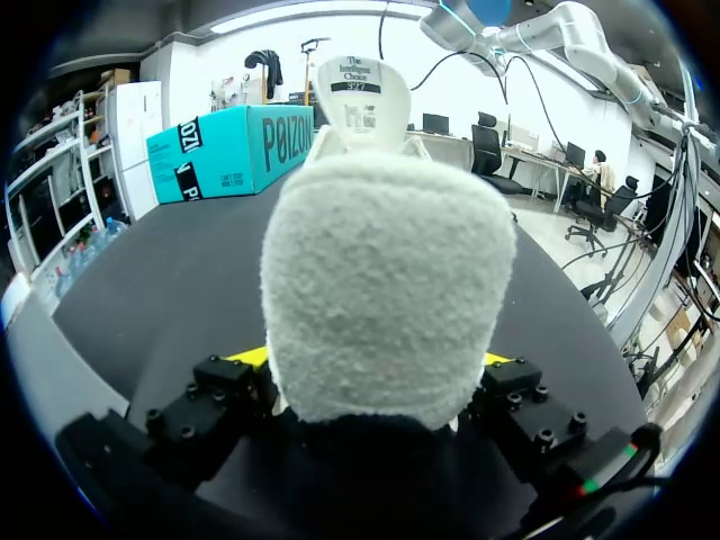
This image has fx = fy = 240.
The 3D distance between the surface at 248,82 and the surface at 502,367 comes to 357.1 centimetres.
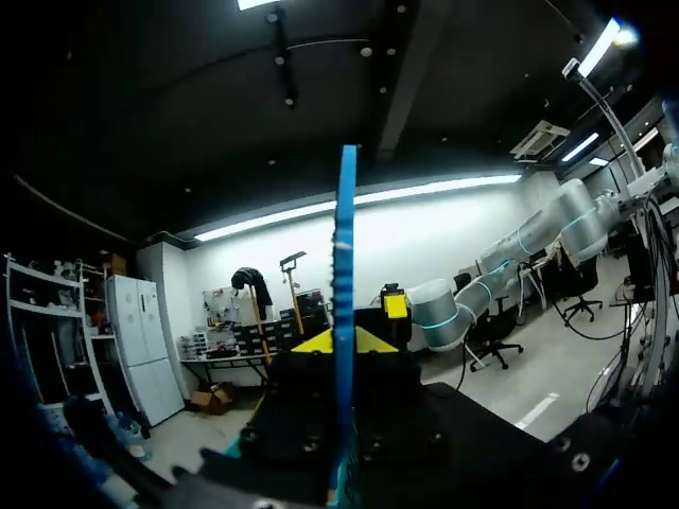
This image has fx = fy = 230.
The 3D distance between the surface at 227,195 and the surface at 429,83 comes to 330.9 centimetres.
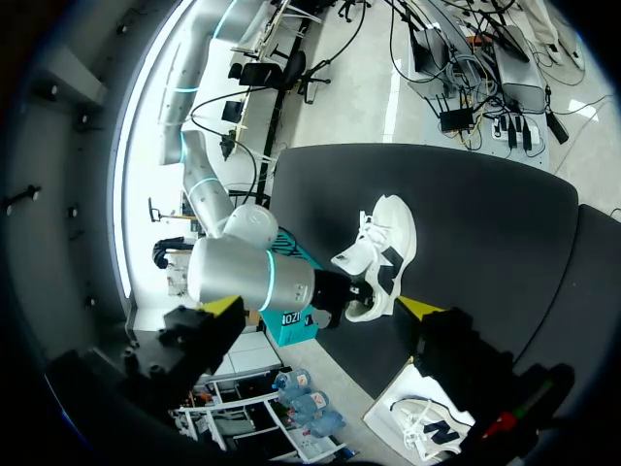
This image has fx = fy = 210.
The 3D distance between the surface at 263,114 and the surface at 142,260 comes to 322.1 centimetres.
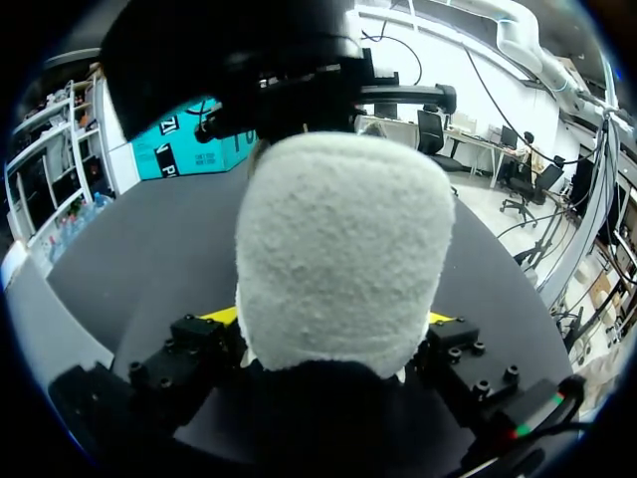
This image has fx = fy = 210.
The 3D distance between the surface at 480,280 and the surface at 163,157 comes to 56.8 centimetres.
